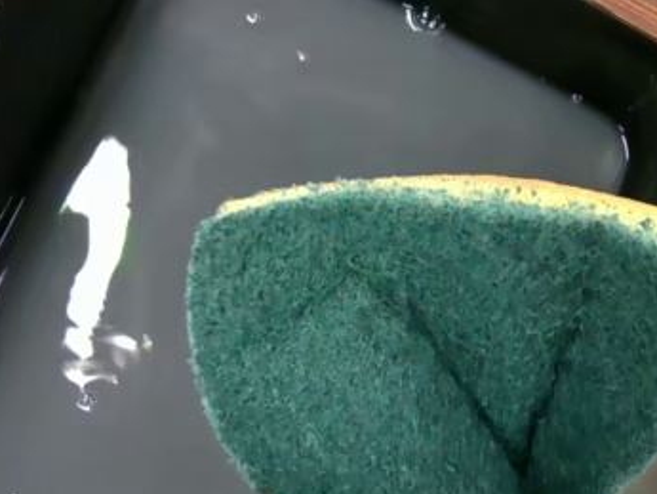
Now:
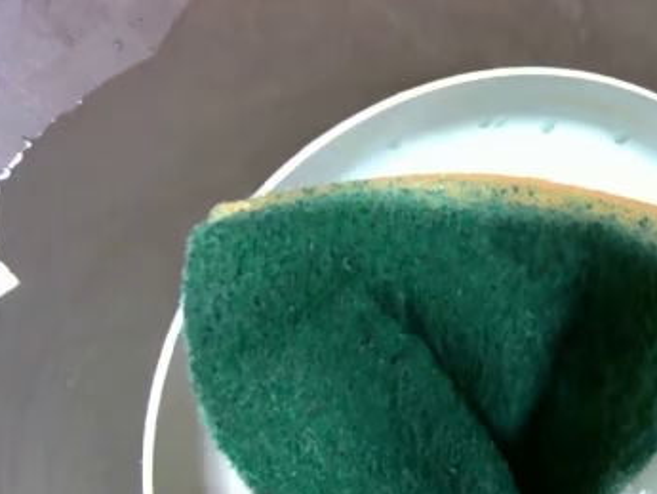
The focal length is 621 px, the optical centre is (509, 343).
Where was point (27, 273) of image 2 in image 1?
out of view
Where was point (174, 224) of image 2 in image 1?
out of view
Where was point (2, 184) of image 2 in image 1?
out of view
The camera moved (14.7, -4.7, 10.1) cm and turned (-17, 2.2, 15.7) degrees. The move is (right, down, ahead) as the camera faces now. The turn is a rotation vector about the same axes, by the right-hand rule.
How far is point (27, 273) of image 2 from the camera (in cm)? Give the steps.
Same point in image 1: out of view, so can't triangulate
Depth ≈ 13.2 cm
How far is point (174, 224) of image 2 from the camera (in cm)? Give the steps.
Same point in image 1: out of view, so can't triangulate
Depth ≈ 14.1 cm
